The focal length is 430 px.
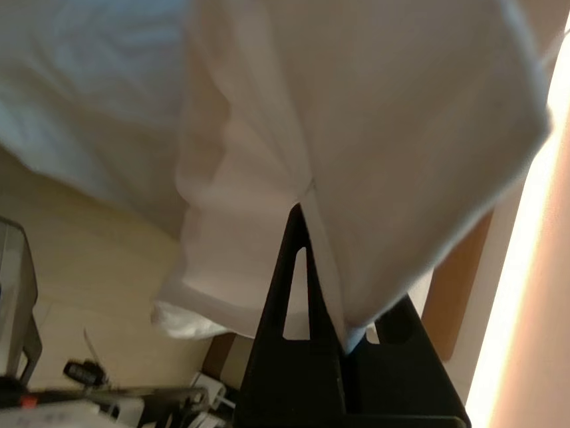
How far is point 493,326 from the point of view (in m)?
1.730

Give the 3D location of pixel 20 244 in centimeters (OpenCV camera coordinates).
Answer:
(-41.7, 4.9, 68.2)

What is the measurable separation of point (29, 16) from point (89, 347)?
1.063 metres

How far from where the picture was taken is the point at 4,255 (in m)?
0.662

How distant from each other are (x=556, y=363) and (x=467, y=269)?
1.553 feet

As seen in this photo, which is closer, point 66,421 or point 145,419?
point 66,421

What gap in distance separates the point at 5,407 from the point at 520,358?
5.792ft

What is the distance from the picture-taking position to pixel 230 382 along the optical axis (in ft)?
5.679

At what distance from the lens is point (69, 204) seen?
1.039m

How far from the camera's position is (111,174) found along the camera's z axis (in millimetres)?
643

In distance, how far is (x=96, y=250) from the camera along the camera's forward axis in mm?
1147

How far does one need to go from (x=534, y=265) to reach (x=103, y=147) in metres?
1.775

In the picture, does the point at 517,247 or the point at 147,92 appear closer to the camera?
the point at 147,92

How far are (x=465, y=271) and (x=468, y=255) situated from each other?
74 millimetres

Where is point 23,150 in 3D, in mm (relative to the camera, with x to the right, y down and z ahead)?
(-348, -84, 581)

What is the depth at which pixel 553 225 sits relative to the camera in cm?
181.7

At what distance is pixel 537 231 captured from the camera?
1826 millimetres

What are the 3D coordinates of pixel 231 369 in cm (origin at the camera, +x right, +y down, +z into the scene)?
(-22.0, 64.6, 176.4)

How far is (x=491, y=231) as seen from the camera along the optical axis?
1.857m

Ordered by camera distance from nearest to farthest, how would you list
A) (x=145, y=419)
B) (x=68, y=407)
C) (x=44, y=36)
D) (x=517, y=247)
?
(x=44, y=36) → (x=68, y=407) → (x=145, y=419) → (x=517, y=247)

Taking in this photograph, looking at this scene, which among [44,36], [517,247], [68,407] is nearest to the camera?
[44,36]

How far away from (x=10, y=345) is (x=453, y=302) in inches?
63.37

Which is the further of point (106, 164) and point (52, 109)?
point (106, 164)
